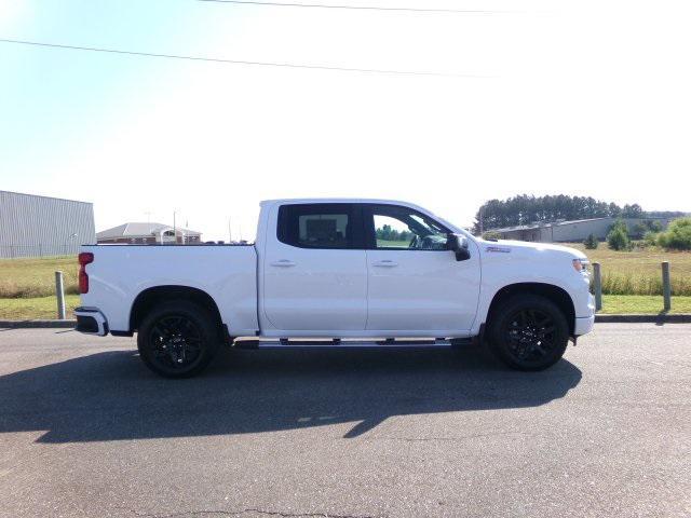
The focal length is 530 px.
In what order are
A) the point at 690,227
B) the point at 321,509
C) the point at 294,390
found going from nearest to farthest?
1. the point at 321,509
2. the point at 294,390
3. the point at 690,227

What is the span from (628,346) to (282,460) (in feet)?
19.4

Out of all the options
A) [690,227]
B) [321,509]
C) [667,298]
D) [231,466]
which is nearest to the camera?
[321,509]

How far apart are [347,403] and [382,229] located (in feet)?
6.89

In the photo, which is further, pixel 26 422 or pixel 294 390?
pixel 294 390

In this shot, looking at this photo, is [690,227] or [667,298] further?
[690,227]

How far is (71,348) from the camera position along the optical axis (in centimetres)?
834

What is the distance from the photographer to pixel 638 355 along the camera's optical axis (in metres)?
7.12

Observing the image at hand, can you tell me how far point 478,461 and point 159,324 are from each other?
3.95 m

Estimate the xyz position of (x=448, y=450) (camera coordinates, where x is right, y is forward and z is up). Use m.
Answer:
(0.80, 4.09, -1.48)

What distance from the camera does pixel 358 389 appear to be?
5.74 meters

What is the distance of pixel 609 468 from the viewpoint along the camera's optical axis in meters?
3.74

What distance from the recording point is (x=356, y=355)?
24.3 ft

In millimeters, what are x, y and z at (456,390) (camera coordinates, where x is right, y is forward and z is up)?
(1182, 5652, -1401)

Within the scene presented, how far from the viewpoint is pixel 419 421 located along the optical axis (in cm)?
473

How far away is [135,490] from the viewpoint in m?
3.54

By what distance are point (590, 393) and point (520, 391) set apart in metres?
0.68

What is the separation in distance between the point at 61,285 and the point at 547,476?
10.6 meters

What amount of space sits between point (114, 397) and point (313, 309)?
230cm

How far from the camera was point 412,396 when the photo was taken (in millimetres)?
5449

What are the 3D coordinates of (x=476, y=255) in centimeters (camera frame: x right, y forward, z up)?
(153, 617, 4)

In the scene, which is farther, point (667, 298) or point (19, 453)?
point (667, 298)

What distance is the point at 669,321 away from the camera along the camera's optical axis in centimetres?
1014
